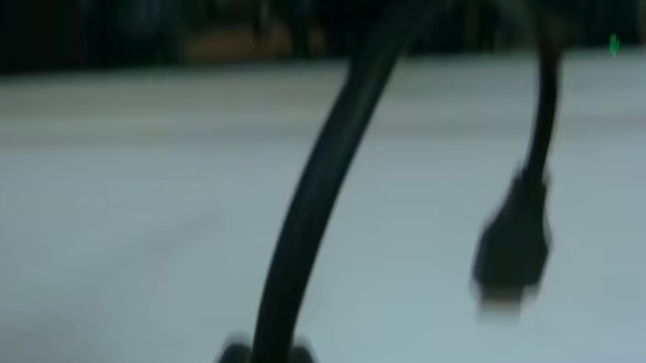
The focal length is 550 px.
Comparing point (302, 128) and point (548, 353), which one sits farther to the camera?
point (548, 353)

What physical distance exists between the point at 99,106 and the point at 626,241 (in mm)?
338

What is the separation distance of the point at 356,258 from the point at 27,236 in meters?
0.229

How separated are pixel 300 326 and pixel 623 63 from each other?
0.838 feet

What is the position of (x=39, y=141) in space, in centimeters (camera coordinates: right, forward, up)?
(-18.7, 34.8, 2.6)

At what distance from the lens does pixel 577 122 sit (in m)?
0.320

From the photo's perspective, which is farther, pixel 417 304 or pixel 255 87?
pixel 417 304

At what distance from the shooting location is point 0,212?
14.41 inches

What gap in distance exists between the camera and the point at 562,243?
0.348 m

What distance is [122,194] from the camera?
0.355m

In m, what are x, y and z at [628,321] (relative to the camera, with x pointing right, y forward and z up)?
(0.193, 0.365, -0.089)

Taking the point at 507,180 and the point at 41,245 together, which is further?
the point at 41,245

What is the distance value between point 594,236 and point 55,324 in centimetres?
37.4

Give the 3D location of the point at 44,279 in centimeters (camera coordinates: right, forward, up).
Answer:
(-20.1, 38.3, -7.1)

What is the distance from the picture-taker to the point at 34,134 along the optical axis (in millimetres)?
346

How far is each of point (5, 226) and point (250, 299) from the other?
179 mm

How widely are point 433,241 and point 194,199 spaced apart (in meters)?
0.154

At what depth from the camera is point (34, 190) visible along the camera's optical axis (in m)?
0.359

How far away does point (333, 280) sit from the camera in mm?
367

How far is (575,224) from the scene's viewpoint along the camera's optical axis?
34.3 cm

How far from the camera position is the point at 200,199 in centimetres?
35.2
